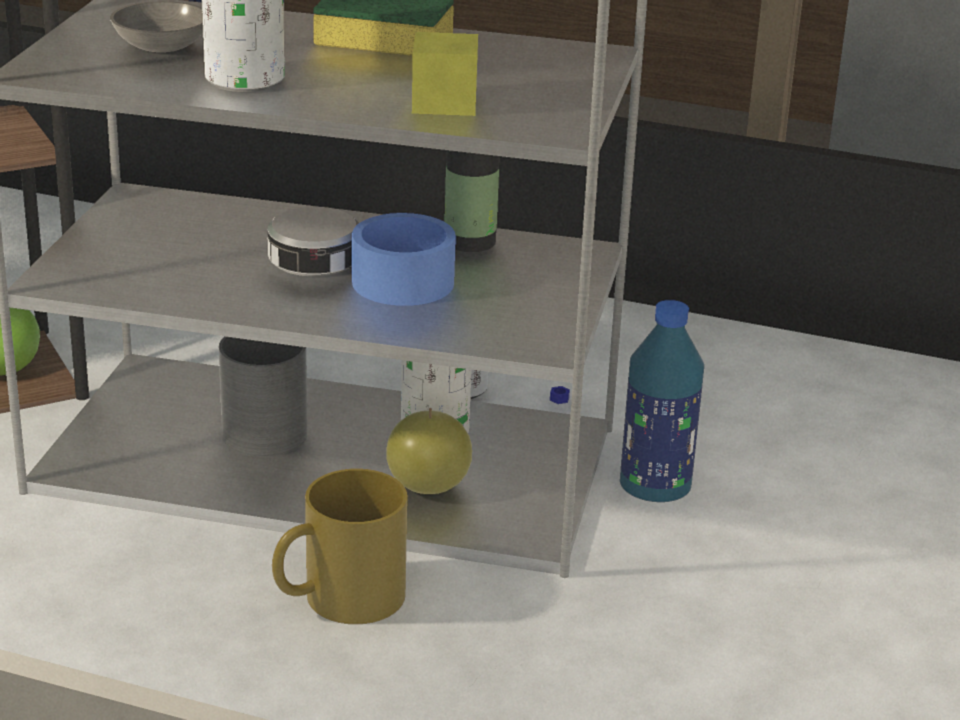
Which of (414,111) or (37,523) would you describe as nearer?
(414,111)

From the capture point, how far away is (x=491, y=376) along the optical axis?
1911 mm

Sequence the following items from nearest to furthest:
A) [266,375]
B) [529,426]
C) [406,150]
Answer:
[266,375], [529,426], [406,150]

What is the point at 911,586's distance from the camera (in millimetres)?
1601

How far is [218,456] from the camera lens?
172.8cm

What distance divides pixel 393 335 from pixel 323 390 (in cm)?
32.2

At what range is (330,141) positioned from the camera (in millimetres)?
2187

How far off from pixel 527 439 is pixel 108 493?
408 millimetres

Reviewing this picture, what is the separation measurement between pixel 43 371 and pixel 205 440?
0.234 m

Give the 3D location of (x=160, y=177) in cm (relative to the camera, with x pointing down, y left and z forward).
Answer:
(-23.2, 40.6, 229.3)

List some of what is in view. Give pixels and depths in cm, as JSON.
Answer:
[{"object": "bowl", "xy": [159, 25], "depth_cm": 160.9}, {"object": "can", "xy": [311, 241], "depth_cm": 161.9}]

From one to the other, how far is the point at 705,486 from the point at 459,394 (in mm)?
253

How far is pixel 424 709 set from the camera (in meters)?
1.431

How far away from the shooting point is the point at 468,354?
4.973ft

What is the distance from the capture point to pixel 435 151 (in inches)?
84.48

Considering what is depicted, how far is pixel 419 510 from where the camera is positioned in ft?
5.439

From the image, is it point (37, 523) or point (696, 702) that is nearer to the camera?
point (696, 702)

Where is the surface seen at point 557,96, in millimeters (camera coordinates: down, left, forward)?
(-221, -65, 1509)
